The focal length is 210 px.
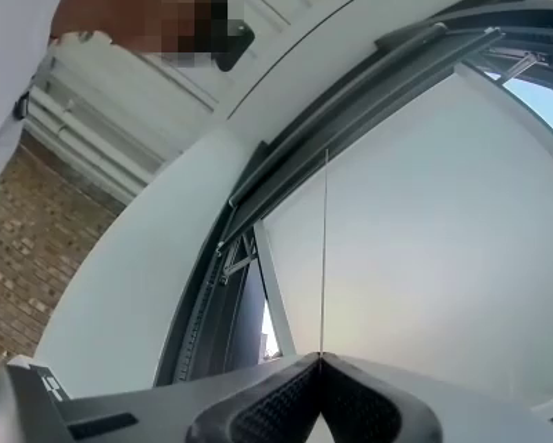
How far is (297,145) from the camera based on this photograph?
0.60 metres

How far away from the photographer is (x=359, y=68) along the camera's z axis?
977mm

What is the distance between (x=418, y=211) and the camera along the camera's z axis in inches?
15.15

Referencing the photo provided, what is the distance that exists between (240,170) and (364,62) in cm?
89.7

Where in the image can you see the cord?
(324, 256)

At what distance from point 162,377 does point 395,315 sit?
0.50 meters

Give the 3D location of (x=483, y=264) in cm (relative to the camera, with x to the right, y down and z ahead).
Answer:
(36.7, 6.7, 25.7)

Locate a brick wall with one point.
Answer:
(0, 269)

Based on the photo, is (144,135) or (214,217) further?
(144,135)

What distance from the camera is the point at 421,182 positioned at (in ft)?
1.30

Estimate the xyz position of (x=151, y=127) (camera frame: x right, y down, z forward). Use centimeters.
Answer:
(-108.2, -80.3, 167.9)

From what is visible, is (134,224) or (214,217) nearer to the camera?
(134,224)

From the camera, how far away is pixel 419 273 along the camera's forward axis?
0.34 meters

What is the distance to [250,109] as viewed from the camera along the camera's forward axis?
4.206ft

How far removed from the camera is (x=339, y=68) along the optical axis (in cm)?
103.5

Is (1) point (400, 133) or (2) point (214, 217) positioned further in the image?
(2) point (214, 217)

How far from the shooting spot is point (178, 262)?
56.6cm

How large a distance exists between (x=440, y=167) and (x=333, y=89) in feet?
3.13

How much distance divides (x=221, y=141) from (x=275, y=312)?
90.7 cm
